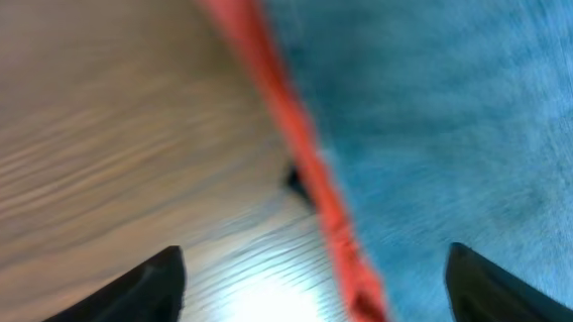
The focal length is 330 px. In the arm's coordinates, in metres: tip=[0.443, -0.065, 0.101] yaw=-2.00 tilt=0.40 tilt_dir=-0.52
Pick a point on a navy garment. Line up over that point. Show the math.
Navy garment: pixel (464, 69)
Going straight down, the gripper lands at: (306, 203)
Offset right in the image ≈ 0.079 m
Offset up in the image ≈ 0.075 m
Image right, in the arm's axes = (cos(yaw), sin(yaw)) = (cos(-2.00), sin(-2.00)) = (-0.416, -0.909)
Image up, in the arm's axes = (-sin(yaw), cos(yaw)) = (0.909, -0.416)
Move = offset right · image right + offset up · image up = 0.079 · (-0.416, -0.909) + 0.075 · (0.909, -0.416) = (0.035, -0.103) m
Goal = tip + move = (0.443, -0.065) + (0.035, -0.103) = (0.478, -0.168) m
Distance to move = √(0.035² + (-0.103)²) = 0.109 m
Lined up before the move (within 0.02 m)? 0.109 ≥ 0.02, so no
